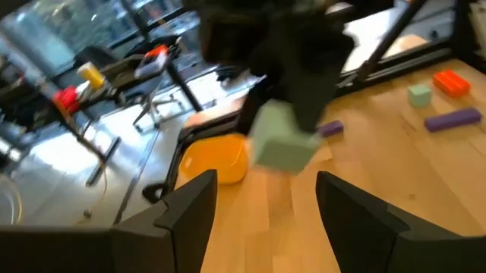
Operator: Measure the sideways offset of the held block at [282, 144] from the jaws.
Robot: Close to 11 mm to the right.
